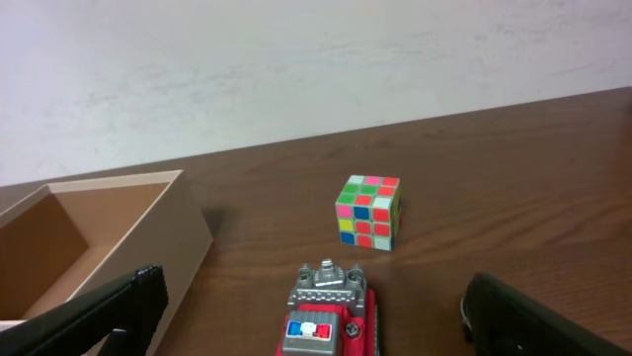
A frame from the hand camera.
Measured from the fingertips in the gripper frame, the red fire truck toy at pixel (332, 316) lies 0 inches to the right, 3 inches down and 2 inches forward.
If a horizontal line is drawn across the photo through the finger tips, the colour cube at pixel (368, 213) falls above it.
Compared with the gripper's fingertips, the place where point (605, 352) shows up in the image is lower.
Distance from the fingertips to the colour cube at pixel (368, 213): 9 inches.
